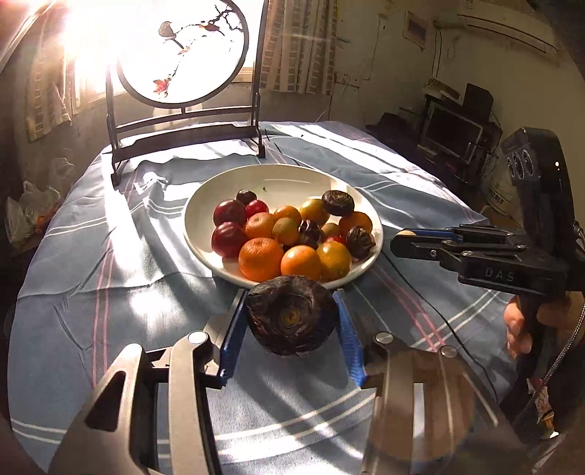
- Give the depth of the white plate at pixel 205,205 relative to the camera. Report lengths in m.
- 0.29 meters
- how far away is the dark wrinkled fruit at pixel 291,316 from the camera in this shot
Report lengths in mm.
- 102 millimeters
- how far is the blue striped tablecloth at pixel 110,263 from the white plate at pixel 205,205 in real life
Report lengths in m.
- 0.15 meters
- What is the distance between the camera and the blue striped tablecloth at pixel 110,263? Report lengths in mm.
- 215 millimeters
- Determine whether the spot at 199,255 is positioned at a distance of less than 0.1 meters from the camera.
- No
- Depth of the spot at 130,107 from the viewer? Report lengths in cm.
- 77 centimeters
